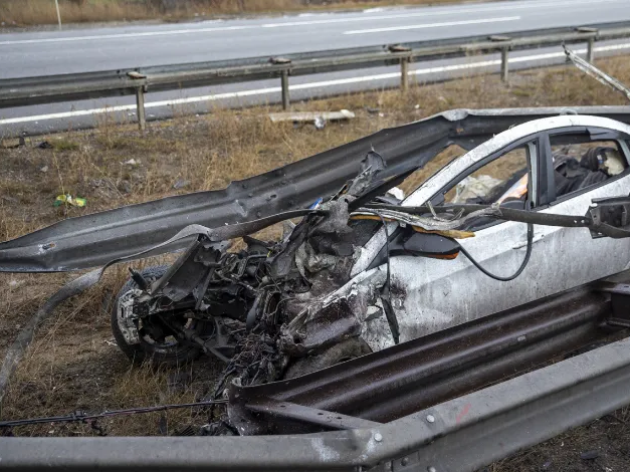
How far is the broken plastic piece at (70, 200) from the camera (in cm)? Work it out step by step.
Opposite edges: (54, 199), (86, 201)
True span ~ 33.7 cm
Span in pixels = sqrt((86 - 54)**2 + (201 - 199)**2) = 32 px
Focal length ~ 850 px
Depth = focal length * true span / span in pixels = 850 * 33.7 / 32 = 895.2 cm
